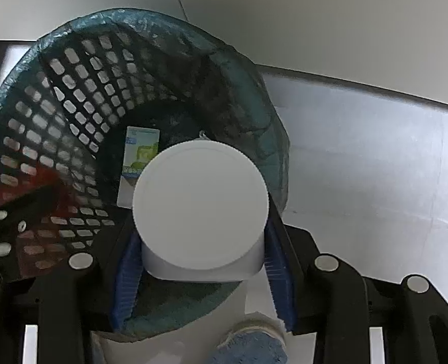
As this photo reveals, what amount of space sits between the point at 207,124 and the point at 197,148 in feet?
1.11

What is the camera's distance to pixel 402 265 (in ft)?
1.52

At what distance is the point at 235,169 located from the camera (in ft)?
0.32

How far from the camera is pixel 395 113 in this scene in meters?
0.45

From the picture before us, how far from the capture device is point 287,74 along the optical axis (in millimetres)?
460

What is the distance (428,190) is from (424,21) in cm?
35.7

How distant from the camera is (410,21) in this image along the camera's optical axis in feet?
0.63

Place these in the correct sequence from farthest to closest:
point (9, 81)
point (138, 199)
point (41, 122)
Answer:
1. point (41, 122)
2. point (9, 81)
3. point (138, 199)

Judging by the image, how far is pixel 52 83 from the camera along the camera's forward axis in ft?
0.91

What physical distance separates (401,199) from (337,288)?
469 millimetres

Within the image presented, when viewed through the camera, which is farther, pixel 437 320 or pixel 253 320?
pixel 253 320

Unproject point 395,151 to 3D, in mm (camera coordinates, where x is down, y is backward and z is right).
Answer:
(-39, -456, 279)

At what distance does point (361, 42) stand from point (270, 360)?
456 millimetres

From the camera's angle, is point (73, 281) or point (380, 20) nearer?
point (73, 281)

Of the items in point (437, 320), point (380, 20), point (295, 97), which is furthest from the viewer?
point (295, 97)

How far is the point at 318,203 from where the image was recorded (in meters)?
0.47

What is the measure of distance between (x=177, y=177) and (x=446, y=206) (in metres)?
0.54

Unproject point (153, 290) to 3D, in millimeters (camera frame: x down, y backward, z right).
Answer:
(102, -276, -63)

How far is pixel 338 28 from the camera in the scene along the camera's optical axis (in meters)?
0.24

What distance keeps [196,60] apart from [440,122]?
17.68 inches

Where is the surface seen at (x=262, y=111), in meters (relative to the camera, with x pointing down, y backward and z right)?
(-0.049, -0.218, 0.028)

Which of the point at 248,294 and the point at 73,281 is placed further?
the point at 248,294

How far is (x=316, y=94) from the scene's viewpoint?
0.46m
